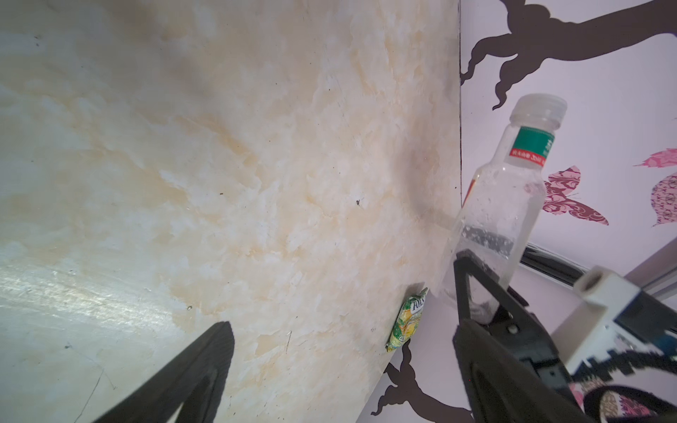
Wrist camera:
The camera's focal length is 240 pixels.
Prompt: For this image, determine the depth of the spot at column 281, row 182. Reply in plain English.
Response: The spot at column 281, row 182 sits about 219 millimeters away.

Prompt: For this image, determine the depth of the spot at column 246, row 219. Reply in plain English.
Response: The spot at column 246, row 219 sits about 205 millimeters away.

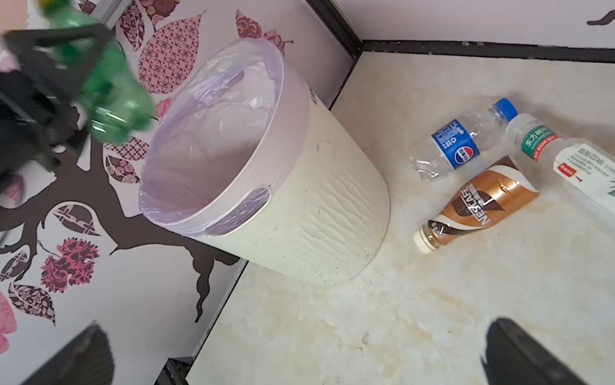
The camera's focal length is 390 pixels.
Prompt: For this image, determine the depth of the spot at column 229, row 189. Reply in plain English.
Response: The spot at column 229, row 189 sits about 401 millimeters away.

Prompt: For this image, determine the depth of the spot at column 529, row 206. Reply in plain English.
Response: The spot at column 529, row 206 sits about 511 millimeters away.

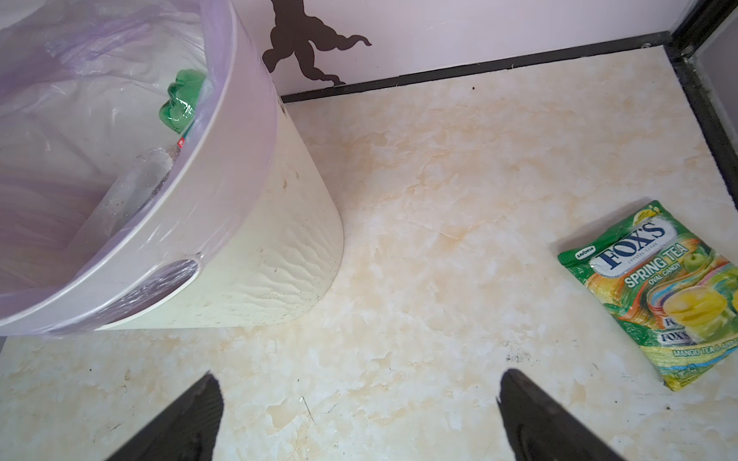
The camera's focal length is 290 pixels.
Prompt: For this image, determine the depth of the spot at column 394, row 191. Reply in plain English.
Response: The spot at column 394, row 191 sits about 444 millimeters away.

Prompt: For this image, determine the depth of the spot at column 472, row 135. Reply in plain English.
Response: The spot at column 472, row 135 sits about 448 millimeters away.

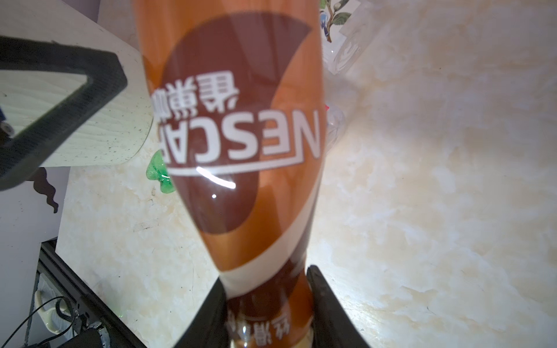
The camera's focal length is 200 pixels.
Prompt: For this image, determine the depth of the spot at column 404, row 124. Reply in plain English.
Response: The spot at column 404, row 124 sits about 202 millimeters away.

Prompt: For this image, determine the depth of the spot at column 356, row 92. Reply in plain English.
Response: The spot at column 356, row 92 sits about 221 millimeters away.

